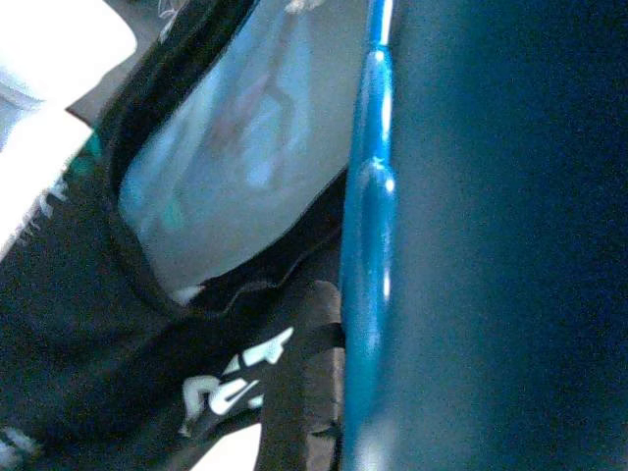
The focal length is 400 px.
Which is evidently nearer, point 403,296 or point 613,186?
point 613,186

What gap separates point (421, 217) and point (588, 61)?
40mm

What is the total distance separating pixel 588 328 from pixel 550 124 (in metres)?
0.035

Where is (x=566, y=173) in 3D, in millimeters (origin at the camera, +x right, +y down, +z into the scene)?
(43, -10, 67)

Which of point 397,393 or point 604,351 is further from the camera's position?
point 397,393

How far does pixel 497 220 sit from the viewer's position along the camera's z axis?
7.5 cm

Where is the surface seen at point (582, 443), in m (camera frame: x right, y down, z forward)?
(0.041, 0.032, 0.060)

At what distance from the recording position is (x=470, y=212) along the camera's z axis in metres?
0.079

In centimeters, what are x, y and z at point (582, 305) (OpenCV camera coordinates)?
(4.3, 1.2, 6.3)

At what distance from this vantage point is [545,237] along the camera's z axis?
68 mm

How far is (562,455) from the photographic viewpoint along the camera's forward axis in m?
0.063

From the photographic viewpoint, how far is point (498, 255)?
0.074 metres

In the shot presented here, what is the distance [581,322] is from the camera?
0.063 metres

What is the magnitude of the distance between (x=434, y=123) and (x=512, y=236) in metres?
0.031

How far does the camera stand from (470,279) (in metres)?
0.078

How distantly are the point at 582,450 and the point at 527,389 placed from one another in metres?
0.011

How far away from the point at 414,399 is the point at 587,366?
33 millimetres

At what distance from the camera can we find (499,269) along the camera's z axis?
7.3cm

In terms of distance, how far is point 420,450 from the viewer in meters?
0.078

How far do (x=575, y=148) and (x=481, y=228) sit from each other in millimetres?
21
